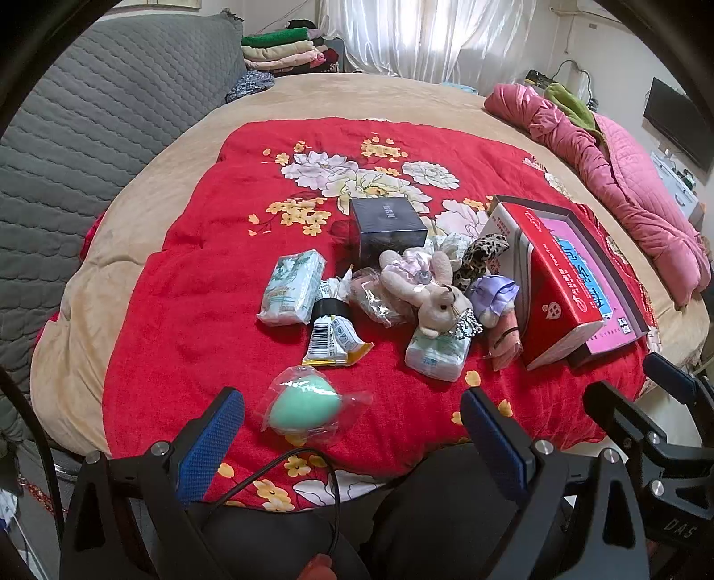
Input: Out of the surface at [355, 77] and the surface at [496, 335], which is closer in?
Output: the surface at [496, 335]
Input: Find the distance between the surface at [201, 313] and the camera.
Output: 0.264m
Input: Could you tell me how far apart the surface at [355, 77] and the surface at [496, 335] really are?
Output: 1.640m
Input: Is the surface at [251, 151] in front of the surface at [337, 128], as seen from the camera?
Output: yes
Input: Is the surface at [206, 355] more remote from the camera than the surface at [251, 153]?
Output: no
